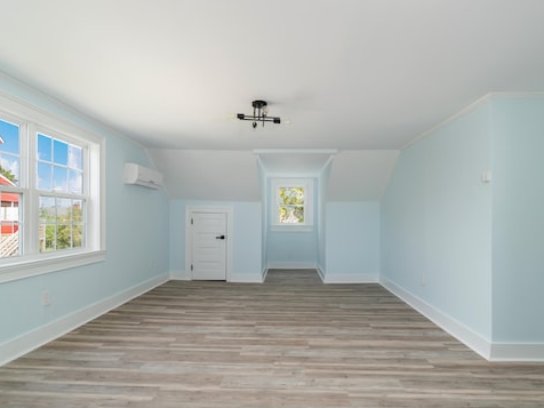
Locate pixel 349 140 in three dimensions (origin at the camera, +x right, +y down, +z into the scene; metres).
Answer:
(1.14, -0.92, 4.47)

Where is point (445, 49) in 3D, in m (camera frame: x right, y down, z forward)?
(1.17, -1.03, 2.06)

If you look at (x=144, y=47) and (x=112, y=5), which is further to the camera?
(x=144, y=47)

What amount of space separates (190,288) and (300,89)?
4.07 metres

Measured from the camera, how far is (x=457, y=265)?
318cm

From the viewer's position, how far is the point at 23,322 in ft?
9.21

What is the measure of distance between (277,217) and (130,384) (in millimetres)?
6072

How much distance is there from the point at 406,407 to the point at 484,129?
251 cm

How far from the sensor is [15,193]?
2955mm

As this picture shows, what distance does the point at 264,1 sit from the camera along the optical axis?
1684mm

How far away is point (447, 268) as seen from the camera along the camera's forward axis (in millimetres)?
3390

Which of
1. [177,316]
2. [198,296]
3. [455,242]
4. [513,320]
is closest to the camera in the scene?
[513,320]

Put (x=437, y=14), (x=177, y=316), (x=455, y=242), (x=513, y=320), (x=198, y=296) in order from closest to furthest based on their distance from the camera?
(x=437, y=14) → (x=513, y=320) → (x=455, y=242) → (x=177, y=316) → (x=198, y=296)

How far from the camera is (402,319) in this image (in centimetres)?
372

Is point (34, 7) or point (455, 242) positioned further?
point (455, 242)

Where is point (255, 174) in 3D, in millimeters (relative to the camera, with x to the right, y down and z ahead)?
(-282, -518, 5560)

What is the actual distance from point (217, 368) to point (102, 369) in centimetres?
94

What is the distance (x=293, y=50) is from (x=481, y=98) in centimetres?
197

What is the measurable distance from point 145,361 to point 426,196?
3727 millimetres

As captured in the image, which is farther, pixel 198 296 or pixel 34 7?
pixel 198 296

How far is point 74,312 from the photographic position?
345 centimetres

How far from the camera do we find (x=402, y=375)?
2348 mm

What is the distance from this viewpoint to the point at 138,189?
5012 mm
